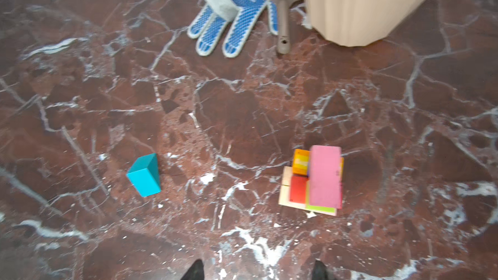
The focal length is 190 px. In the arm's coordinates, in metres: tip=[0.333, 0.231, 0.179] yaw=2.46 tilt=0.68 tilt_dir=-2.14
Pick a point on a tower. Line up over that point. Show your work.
Tower: at (324, 178)
Going straight down, the gripper lands at: (265, 227)
Error right in the image ≈ 0.065 m
Error up in the image ≈ 0.053 m
Image right, in the arm's axes = (cos(yaw), sin(yaw)) = (cos(2.46), sin(2.46)) = (-0.777, 0.630)
Image up, in the arm's axes = (-sin(yaw), cos(yaw)) = (-0.630, -0.777)
Move = error right × image right + error up × image up = 0.065 × (-0.777, 0.630) + 0.053 × (-0.630, -0.777) = (-0.084, 0.000) m
New position = tip + move = (0.333, 0.231) + (-0.084, 0.000) = (0.249, 0.231) m
Distance to move = √((-0.084)² + 0.000²) = 0.084 m
Lined up before the move (within 0.02 m)? 0.084 ≥ 0.02, so no
